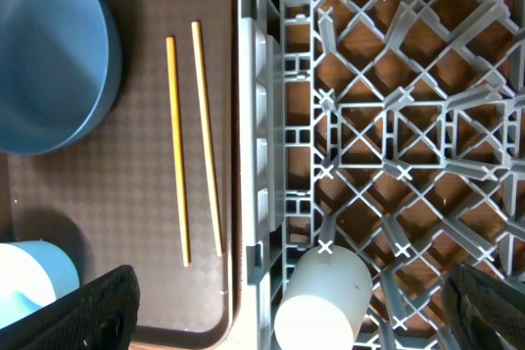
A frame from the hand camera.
(1) Teleop check — nudging the hand 180 mm forward, would it still be short of the wooden chopstick at (198, 50)?
Solution: Yes.
(2) Teleop check — nudging the hand 710 mm forward, would it still be short of the light blue bowl at (48, 49)?
Solution: No.
(3) The wooden chopstick at (198, 50) sits on which side of the fingers, left or right?
Solution: Left.
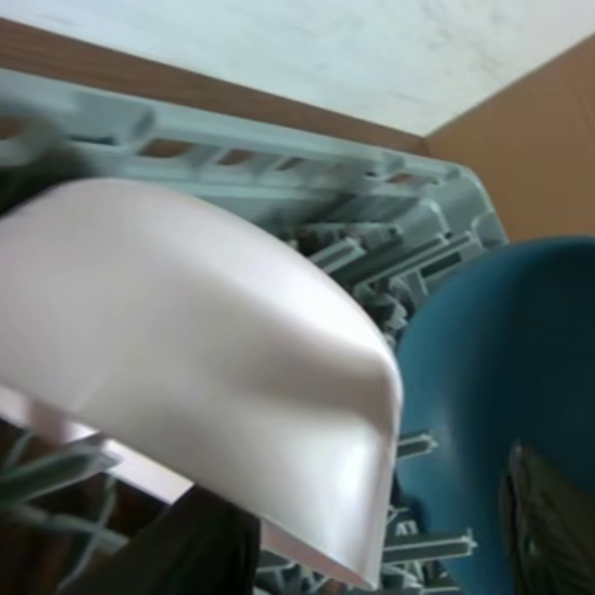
(4) Teleop check — nudging the hand 100 mm forward, would it still be short of the dark blue bowl at (587, 349)?
Solution: Yes.
(5) The dark blue bowl at (587, 349) sits on which side of the fingers, left or right?
Solution: Right.
